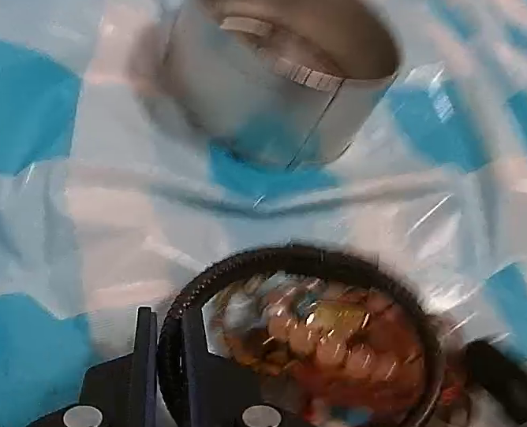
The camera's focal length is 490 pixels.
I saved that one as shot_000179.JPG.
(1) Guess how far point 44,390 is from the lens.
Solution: Roughly 4.5 inches from the viewpoint.
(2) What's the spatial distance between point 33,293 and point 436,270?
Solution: Close to 6.4 inches.
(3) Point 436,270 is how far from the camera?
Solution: Depth: 8.1 inches.
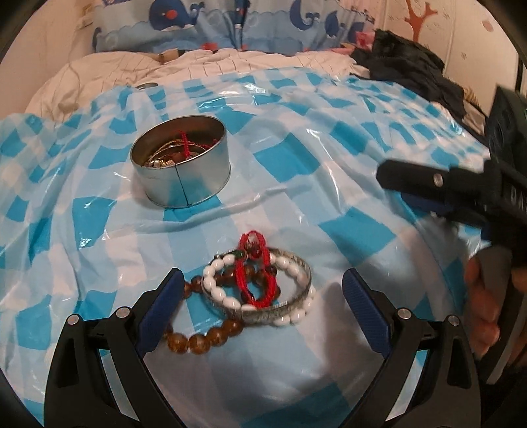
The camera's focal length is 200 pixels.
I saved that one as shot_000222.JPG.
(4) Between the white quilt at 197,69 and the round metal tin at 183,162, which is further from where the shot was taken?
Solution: The white quilt is further.
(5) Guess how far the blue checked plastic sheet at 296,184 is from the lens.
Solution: That's 7.9 inches.
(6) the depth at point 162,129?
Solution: Close to 8.0 inches.
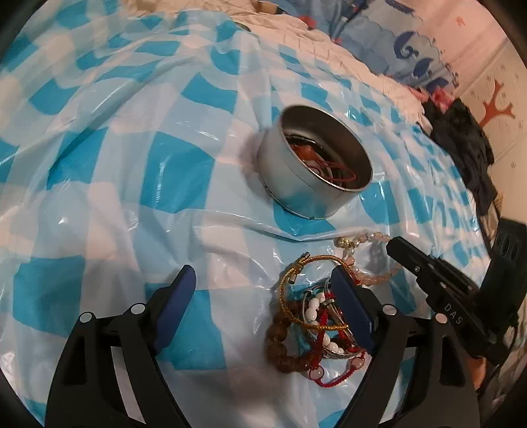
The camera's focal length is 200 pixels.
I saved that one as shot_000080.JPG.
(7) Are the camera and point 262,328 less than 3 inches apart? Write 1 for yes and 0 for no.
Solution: 0
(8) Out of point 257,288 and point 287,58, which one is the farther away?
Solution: My answer is point 287,58.
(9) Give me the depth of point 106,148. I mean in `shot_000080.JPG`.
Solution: Close to 4.5 inches.
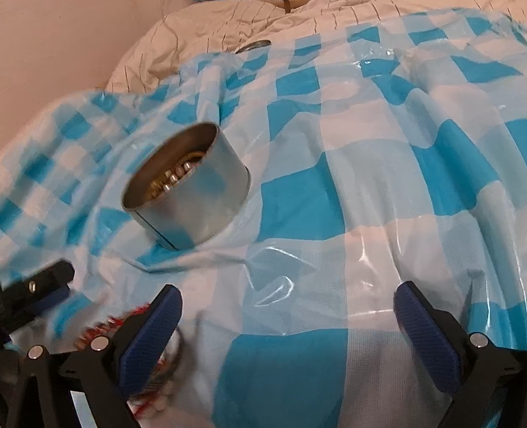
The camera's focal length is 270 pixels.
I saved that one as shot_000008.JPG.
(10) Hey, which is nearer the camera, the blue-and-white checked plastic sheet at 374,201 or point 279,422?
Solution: Point 279,422.
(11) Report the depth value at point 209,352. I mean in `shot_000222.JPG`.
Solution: That's 3.6 inches.
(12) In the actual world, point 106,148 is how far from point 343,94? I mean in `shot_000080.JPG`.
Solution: roughly 16.2 inches
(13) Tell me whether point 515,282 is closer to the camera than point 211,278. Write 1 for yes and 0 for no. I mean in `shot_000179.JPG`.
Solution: 0
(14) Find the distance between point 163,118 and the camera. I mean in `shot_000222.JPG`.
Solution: 11.8 inches or so.
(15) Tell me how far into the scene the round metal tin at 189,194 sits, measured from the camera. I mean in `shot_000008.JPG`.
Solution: 6.5 inches.
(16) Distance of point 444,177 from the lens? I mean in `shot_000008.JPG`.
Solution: Approximately 4.6 inches.
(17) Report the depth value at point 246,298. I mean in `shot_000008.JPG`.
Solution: Its depth is about 5.5 inches.
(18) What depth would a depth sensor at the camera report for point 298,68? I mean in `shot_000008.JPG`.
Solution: Point 298,68 sits about 12.8 inches away.
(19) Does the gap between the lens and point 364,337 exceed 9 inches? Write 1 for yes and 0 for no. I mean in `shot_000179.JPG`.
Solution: 0
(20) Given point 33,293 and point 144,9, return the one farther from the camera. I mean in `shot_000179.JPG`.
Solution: Point 144,9 is farther.
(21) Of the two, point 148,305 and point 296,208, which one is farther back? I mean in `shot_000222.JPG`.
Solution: Looks like point 296,208.
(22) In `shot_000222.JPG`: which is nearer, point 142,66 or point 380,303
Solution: Point 380,303 is nearer the lens.
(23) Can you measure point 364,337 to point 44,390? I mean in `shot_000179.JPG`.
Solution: The distance is about 3.8 inches.
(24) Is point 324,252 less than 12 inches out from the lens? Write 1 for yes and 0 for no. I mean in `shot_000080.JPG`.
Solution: 1
